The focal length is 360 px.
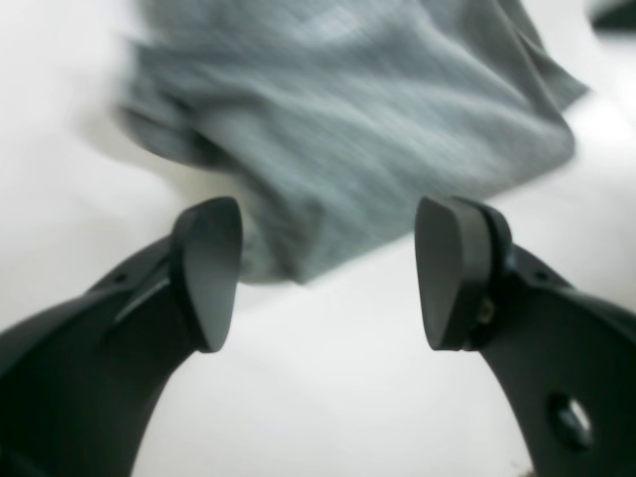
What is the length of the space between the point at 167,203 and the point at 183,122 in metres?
0.051

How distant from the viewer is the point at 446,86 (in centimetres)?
22.3

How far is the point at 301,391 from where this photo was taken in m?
0.222

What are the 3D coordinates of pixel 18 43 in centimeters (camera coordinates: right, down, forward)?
(-18.0, -11.8, 22.6)

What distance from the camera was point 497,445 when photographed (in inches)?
8.82

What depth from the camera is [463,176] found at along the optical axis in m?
0.223

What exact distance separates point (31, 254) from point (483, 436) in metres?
0.299

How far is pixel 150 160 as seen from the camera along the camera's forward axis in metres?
0.223

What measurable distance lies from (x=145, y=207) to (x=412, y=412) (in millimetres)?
208

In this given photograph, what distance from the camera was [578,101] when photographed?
23.8 cm

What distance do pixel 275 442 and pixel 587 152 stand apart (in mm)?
282

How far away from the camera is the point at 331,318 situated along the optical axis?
22.5 centimetres

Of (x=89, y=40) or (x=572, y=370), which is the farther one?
(x=89, y=40)

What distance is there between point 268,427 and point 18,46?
276mm

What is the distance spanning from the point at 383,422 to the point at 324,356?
0.186 feet

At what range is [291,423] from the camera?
0.221 m

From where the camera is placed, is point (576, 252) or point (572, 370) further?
point (576, 252)

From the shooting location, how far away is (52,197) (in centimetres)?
22.0

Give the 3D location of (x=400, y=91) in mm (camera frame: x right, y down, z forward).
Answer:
(51, -90, 219)

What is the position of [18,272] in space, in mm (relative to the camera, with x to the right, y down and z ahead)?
(-174, 20, 217)

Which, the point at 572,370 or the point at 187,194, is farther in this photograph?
the point at 187,194
